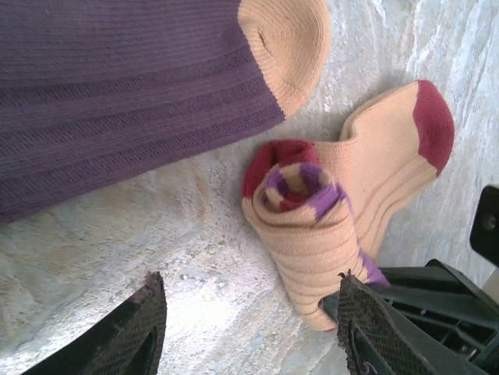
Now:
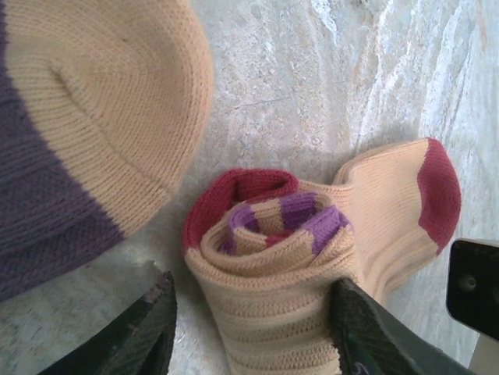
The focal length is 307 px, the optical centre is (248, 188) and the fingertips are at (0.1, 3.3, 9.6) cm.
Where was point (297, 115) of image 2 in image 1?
[359, 72]
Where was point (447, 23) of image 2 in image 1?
[471, 9]
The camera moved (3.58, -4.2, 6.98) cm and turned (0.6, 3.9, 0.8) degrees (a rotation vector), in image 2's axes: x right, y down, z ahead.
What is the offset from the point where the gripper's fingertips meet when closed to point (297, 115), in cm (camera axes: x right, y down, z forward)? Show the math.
Same point in image 1: (359, 72)
Lens distortion: small
With the camera's turn undone = (359, 72) rotated by (-0.6, -3.9, -0.8) degrees = (334, 77)
Shift in y = 77 - 115 = -38 px
Pixels from centre = 77 - 188 = -111 px
Depth = (focal length × move down - pixels from centre × move ahead) / shift = (307 × (-4.2) - (-111) × 6.98) / (-38) = (-1289.4 - (-774.78)) / (-38) = -514.62 / (-38) = 13.5 cm
Right of the camera = (x - centre x) × depth / focal length = (297 - 248) × 13.5 / 307 = 2.2 cm
Down from the camera = (y - centre y) × depth / focal length = (115 - 188) × 13.5 / 307 = -3.2 cm
Offset = (right, down, depth) - fingertips = (2.2, -3.2, 13.5) - (0.1, 3.3, 9.6) = (2.1, -6.5, 3.9) cm
Between the fingers? no
